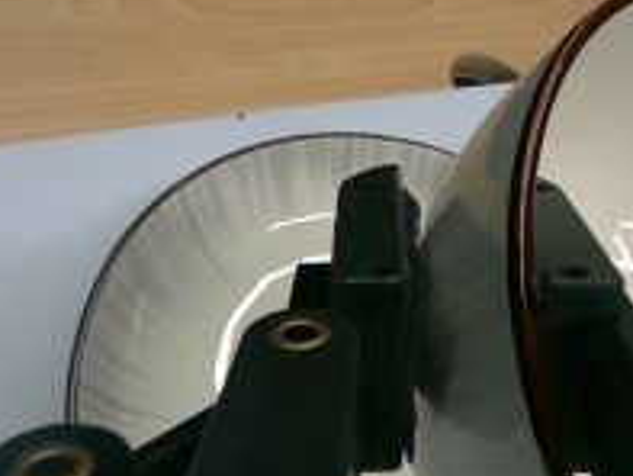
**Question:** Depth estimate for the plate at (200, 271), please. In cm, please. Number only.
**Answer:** 21.0

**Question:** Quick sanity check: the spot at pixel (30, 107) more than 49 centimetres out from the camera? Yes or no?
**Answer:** No

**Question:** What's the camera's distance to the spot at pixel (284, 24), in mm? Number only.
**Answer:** 343

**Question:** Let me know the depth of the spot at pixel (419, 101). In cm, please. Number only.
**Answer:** 30.3

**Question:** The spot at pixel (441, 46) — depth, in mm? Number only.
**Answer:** 367

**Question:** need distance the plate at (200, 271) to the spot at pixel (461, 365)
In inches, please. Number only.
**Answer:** 5.2

